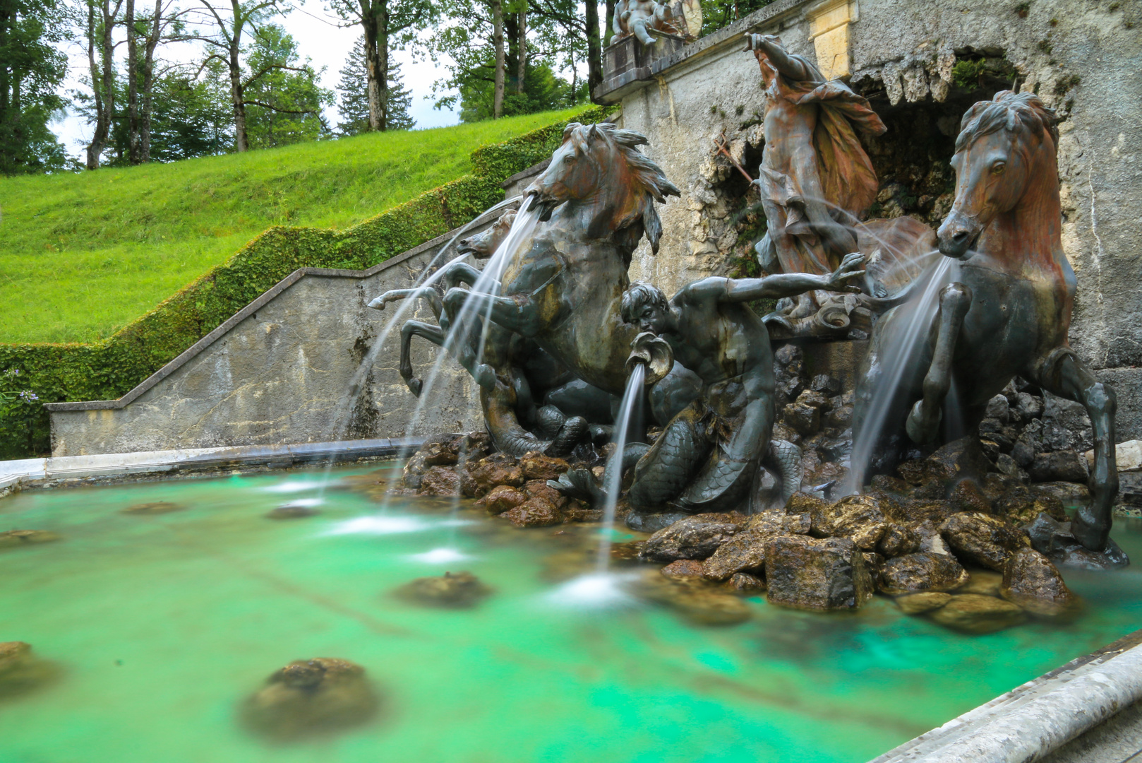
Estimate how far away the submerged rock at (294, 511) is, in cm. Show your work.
Endpoints: (266, 514), (316, 510)
Actual size ≈ 33.7 cm
Size in the image = √((316 - 266)² + (514 - 510)²) = 50 px
Focal length ≈ 760 px
Distance = focal length · actual size / size in the image = 760 · 33.7 / 50 = 512.2 cm
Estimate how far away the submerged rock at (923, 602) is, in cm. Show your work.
Endpoints: (898, 605), (952, 597)
Actual size ≈ 20.9 cm
Size in the image = √((952 - 898)² + (605 - 597)²) = 55 px
Distance = focal length · actual size / size in the image = 760 · 20.9 / 55 = 288.8 cm
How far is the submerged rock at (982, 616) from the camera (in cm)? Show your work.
Endpoints: (928, 614), (1024, 614)
Actual size ≈ 35.3 cm
Size in the image = 1024 - 928 = 96 px
Distance = focal length · actual size / size in the image = 760 · 35.3 / 96 = 279.5 cm
